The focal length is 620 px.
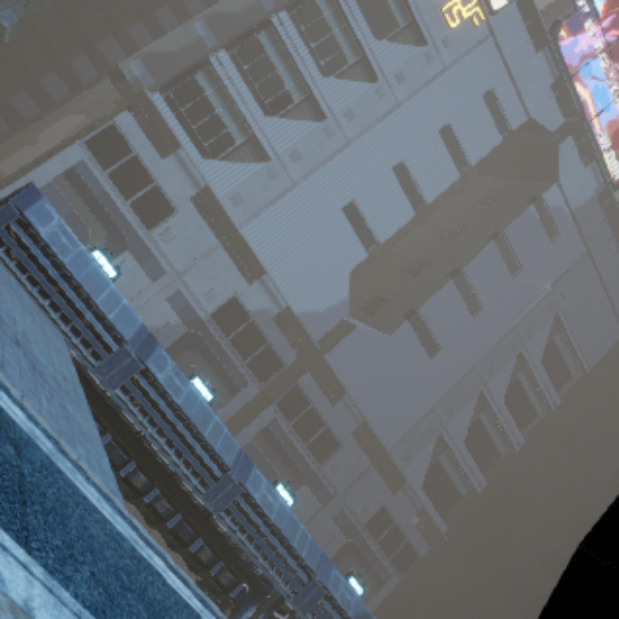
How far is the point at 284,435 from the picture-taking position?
178 feet

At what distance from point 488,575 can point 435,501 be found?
436 inches

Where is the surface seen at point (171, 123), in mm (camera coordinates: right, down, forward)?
(-10013, -13647, 43437)

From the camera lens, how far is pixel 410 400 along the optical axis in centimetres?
5947

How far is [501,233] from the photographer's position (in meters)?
60.4

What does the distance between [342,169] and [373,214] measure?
16.4 ft

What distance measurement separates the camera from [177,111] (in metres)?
44.0

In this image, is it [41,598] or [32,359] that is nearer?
[41,598]

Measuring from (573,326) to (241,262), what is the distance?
128 ft

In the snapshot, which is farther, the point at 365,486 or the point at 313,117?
the point at 365,486

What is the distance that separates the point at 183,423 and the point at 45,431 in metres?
12.6

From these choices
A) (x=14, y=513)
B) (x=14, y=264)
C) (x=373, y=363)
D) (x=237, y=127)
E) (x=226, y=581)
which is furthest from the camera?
(x=373, y=363)

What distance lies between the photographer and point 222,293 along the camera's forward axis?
48.4 meters

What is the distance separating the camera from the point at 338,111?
1936 inches

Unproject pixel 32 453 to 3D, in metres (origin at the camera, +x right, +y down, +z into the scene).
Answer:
(-3.25, 1.61, 7.63)

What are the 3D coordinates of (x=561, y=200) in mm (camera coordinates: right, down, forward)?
(25887, -11436, 62772)

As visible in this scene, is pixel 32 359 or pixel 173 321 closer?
pixel 32 359

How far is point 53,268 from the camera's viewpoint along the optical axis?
1827 cm

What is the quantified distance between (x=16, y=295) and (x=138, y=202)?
2988cm

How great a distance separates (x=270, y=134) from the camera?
4703cm

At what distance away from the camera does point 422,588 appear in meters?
70.9

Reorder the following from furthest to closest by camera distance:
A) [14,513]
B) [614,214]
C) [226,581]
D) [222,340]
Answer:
[614,214] > [222,340] > [226,581] > [14,513]

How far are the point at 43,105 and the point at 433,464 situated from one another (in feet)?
163
